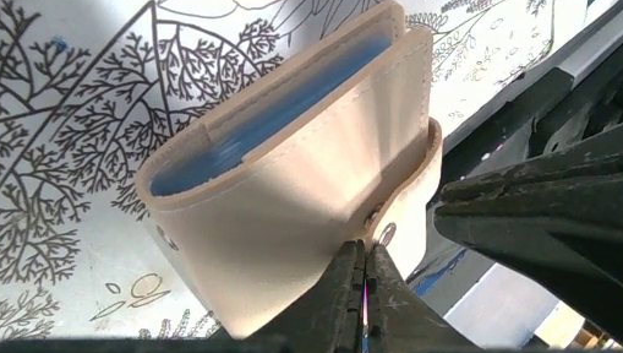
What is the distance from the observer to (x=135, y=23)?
0.09m

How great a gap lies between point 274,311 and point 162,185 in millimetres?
50

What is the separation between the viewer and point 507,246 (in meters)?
0.13

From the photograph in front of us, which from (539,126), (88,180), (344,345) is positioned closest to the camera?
(344,345)

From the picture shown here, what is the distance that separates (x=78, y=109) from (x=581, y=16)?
199mm

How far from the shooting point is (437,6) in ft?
0.47

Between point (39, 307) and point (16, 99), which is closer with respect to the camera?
point (16, 99)

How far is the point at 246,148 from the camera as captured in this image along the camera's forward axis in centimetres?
11.2

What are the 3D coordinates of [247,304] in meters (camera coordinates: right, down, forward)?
(-0.015, 0.032, 0.132)

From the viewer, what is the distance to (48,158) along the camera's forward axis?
0.315ft

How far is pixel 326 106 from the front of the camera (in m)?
0.11

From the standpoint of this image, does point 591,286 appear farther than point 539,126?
No

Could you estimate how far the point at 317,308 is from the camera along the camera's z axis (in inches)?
3.70

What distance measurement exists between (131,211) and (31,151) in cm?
2.6

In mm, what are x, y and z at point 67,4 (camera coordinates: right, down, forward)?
(-37, -26, 84)

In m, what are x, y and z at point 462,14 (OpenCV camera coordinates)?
(0.045, -0.049, 0.154)

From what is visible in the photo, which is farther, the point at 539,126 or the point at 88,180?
the point at 539,126

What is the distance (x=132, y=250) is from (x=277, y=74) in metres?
0.05

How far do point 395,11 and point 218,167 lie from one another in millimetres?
57

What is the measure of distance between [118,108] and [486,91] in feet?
0.46

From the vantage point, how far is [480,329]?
1.343ft

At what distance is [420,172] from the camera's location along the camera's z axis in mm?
145

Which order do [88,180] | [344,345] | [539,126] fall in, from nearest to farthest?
[344,345] → [88,180] → [539,126]
